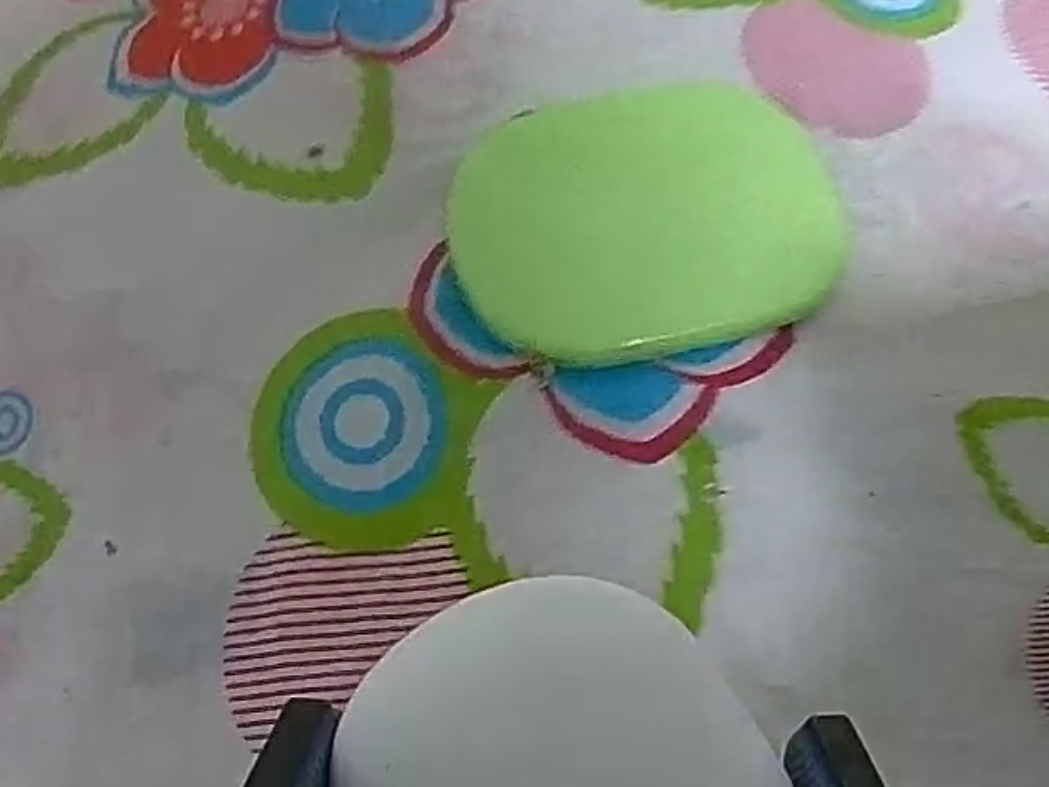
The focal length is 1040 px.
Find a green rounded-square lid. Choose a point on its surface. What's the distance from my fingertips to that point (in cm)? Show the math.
Where the fingertips would meet: pixel (557, 730), depth ≈ 13.1 cm
Green rounded-square lid: pixel (647, 220), depth ≈ 23.9 cm
Ahead = object depth − fingertip depth = 23.9 − 13.1 = 10.8 cm
Right of the fingertips ≈ 2.1 cm
Down from the fingertips ≈ -9.1 cm
Total distance = √(ahead² + right² + down²) = √(10.8² + 2.1² + (-9.1)²) = 14.3 cm
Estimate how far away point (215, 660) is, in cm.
20.5
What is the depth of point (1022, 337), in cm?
23.3
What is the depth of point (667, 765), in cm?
10.6
